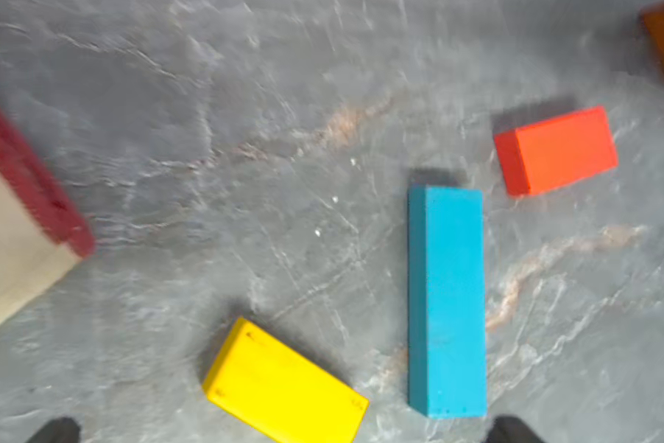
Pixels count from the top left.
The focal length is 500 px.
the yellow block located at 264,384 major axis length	0.062 meters.
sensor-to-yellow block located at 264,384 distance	0.184 meters.
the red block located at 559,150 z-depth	0.239 meters.
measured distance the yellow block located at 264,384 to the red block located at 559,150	0.172 meters.
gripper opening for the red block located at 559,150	0.031 meters.
